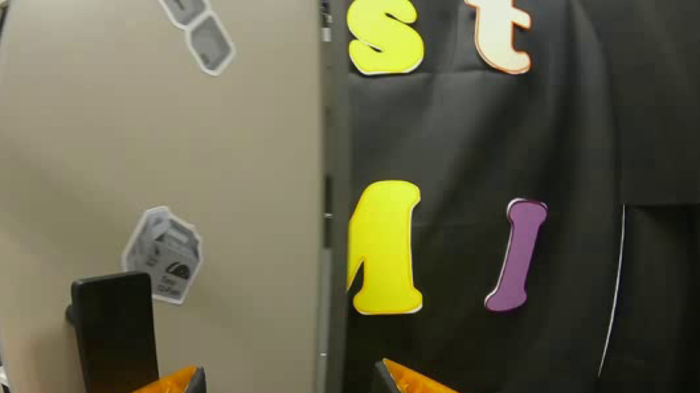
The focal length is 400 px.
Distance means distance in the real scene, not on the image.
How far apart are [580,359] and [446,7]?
109.7 centimetres

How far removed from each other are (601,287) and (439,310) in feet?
1.588

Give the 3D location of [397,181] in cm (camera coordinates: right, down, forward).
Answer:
(10.3, -3.6, 85.4)

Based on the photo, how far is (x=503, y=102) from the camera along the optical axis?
88.2cm

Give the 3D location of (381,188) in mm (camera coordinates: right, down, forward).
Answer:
(68, -20, 845)

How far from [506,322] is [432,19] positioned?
84.6 cm

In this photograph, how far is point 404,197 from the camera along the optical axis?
0.847m

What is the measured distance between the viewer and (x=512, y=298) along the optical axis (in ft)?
2.847

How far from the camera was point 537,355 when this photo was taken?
86.7cm

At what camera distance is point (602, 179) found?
0.882m

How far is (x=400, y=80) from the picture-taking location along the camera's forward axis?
87.5 cm

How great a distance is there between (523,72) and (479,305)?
2.136 feet

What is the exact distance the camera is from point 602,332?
856 mm

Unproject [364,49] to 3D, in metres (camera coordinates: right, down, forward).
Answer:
(0.048, -0.390, 0.879)

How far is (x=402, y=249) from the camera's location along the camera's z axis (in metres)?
0.844

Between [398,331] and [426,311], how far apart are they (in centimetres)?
7.9

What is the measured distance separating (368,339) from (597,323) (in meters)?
0.653

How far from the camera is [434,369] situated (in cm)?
85.1
